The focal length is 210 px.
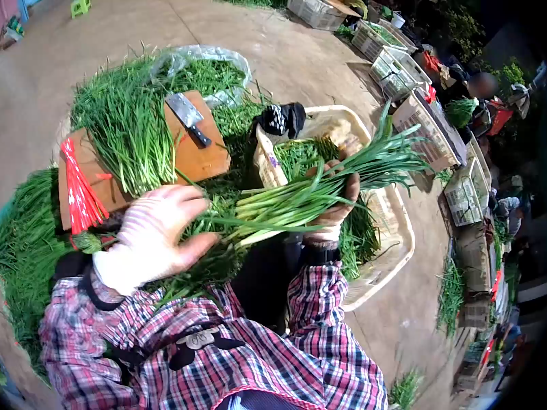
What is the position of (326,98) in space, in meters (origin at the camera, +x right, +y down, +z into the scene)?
(0.369, -0.703, 1.244)

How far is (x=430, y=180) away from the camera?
4.483 feet

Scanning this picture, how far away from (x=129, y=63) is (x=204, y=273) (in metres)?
1.35

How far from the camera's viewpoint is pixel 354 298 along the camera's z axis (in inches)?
23.41

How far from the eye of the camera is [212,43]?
1.14m

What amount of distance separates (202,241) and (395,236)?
79.2 cm

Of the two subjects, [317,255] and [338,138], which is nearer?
[317,255]

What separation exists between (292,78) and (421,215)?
1341 mm

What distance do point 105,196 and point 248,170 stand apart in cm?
56.4

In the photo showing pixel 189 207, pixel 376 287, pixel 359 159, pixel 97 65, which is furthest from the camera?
pixel 97 65

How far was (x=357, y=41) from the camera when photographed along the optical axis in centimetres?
167.2

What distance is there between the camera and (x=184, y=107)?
611 millimetres

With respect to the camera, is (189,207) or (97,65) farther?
(97,65)

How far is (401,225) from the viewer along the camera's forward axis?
739mm

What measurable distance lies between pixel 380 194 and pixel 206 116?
74.4 centimetres

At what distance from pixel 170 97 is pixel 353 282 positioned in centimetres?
93.7

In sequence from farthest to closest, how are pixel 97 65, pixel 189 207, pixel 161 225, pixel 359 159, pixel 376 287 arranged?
pixel 97 65, pixel 376 287, pixel 359 159, pixel 189 207, pixel 161 225

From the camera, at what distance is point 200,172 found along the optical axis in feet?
1.94

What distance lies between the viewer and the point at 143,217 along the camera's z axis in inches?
7.86

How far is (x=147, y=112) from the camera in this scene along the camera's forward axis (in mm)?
526

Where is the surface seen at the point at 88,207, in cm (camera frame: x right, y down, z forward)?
(-52.1, 1.6, 42.3)

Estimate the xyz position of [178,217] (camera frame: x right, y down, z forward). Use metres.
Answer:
(-0.104, 0.014, 0.213)

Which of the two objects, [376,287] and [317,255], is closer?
[317,255]
